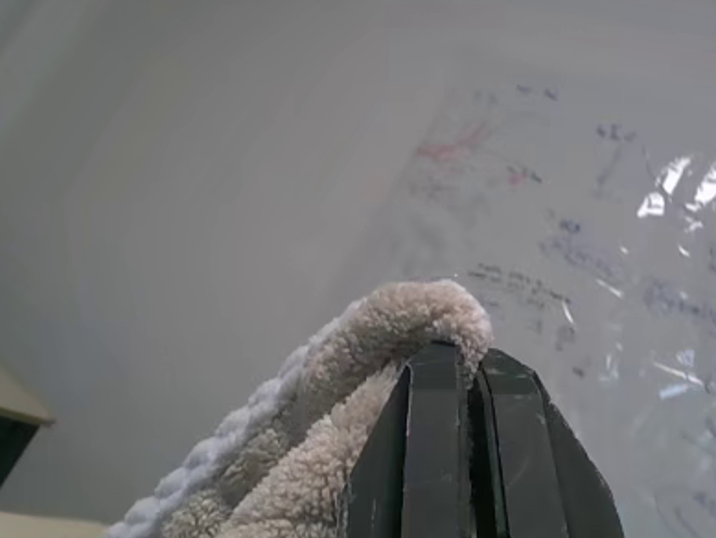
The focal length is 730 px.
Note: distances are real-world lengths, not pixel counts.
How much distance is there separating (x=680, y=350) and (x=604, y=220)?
0.952 feet

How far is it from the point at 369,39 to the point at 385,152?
32.8cm

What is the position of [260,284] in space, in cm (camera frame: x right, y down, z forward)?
(-22.0, 3.8, 165.7)

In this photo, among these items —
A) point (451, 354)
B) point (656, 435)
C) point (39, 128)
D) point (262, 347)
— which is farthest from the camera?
point (39, 128)

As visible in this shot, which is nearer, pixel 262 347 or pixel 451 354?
pixel 451 354

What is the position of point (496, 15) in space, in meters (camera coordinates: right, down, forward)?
(0.315, -0.573, 1.656)

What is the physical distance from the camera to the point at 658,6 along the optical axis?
150.2 cm

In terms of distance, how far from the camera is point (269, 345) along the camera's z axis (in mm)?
1591

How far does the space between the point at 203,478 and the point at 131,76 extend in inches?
83.21

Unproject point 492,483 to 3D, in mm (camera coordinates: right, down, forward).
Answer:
(17, 27, 89)

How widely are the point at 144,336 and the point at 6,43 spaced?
1.158m

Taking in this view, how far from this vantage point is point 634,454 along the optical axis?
3.950ft

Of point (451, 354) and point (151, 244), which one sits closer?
point (451, 354)

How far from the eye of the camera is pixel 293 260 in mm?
1642

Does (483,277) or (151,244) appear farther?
(151,244)

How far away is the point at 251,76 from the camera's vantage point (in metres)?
1.898

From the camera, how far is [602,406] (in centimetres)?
125.3

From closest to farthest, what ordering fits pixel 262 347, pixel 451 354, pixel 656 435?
pixel 451 354, pixel 656 435, pixel 262 347

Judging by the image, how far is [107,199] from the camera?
76.83 inches

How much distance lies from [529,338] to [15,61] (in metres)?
1.821

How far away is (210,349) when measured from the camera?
1.655 m

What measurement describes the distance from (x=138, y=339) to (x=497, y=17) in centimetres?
112.7

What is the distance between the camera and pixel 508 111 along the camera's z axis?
154.8 centimetres
